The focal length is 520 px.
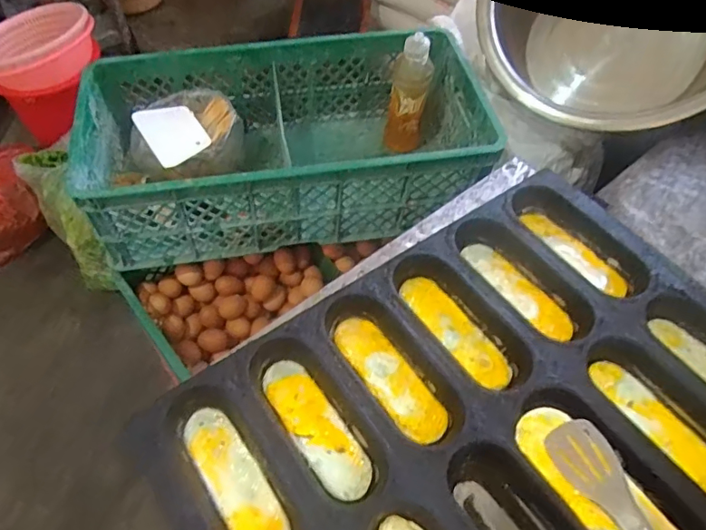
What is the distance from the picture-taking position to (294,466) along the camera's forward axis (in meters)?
0.48

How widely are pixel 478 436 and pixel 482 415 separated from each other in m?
0.02

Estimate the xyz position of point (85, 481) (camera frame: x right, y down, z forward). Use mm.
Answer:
(-628, 508, 1184)

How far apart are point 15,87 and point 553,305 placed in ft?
5.44

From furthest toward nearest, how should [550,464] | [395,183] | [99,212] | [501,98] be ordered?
[501,98]
[395,183]
[99,212]
[550,464]

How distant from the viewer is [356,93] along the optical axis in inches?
40.97

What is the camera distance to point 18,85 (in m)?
1.53

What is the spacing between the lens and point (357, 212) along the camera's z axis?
2.858ft

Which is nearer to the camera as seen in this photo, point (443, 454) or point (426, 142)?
point (443, 454)

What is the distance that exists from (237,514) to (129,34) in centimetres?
199.4

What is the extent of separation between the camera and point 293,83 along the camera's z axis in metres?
0.99

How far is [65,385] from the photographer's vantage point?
132.8cm

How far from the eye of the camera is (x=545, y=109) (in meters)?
0.89

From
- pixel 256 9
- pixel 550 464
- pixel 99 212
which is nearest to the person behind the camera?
pixel 550 464

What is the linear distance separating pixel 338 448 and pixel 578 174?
72.0 centimetres

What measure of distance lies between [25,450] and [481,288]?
1.21 metres

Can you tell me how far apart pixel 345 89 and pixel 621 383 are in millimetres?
716

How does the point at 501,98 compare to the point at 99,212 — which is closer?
the point at 99,212

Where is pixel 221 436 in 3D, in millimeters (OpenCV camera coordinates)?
(-134, 174, 525)

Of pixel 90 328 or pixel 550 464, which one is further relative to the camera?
pixel 90 328

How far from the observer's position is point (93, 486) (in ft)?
3.87

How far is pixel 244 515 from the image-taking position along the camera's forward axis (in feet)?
1.58

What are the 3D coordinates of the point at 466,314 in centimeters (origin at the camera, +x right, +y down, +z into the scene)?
(12.9, 5.7, 61.3)
